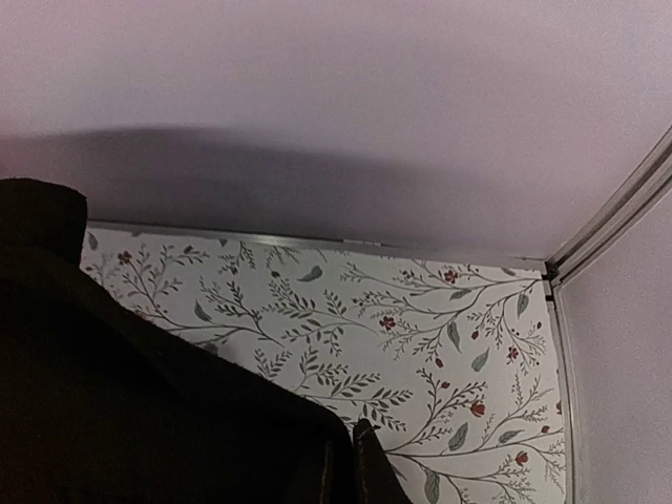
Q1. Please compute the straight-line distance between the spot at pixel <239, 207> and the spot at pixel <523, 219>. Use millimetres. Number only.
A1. 304

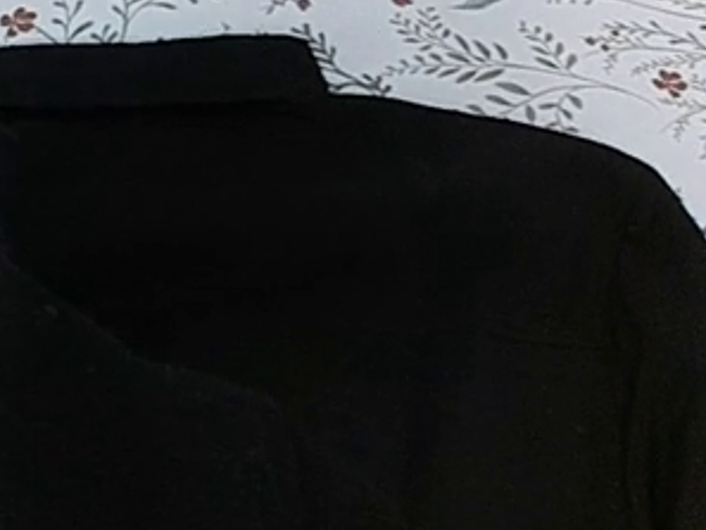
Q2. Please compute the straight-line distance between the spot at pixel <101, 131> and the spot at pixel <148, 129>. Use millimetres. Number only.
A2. 18

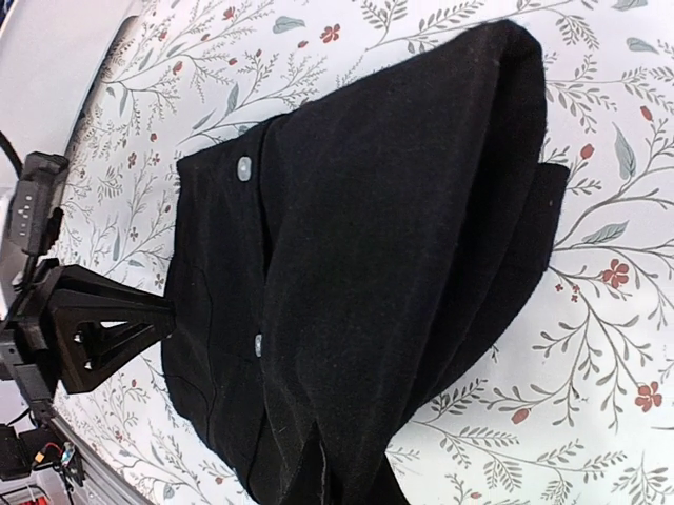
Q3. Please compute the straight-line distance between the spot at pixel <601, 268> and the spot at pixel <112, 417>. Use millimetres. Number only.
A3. 477

